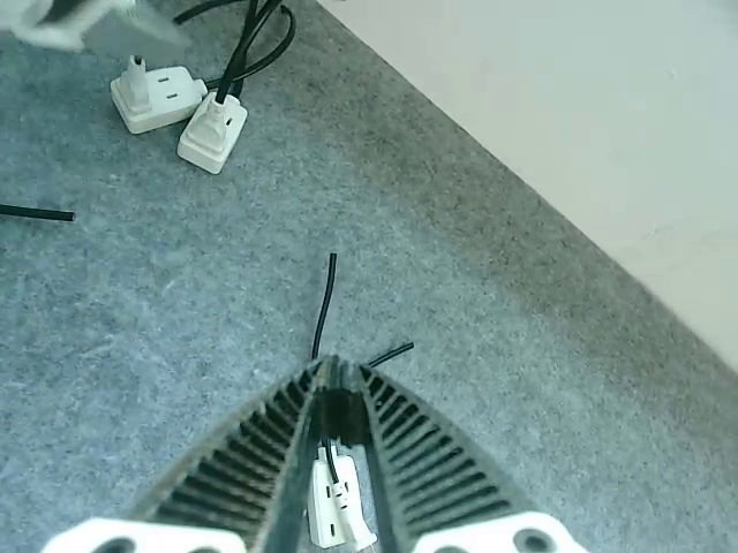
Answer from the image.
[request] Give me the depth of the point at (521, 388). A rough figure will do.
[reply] 16 in
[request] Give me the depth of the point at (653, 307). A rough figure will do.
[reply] 19 in
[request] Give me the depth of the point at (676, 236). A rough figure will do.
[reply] 16 in
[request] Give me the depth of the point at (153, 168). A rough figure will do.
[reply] 14 in
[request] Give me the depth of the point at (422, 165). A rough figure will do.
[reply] 17 in
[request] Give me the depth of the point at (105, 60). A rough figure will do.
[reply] 14 in
